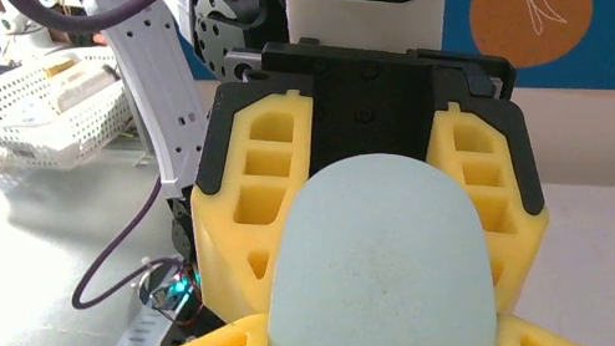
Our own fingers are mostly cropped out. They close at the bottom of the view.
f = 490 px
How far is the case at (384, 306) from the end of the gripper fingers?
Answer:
1.6cm
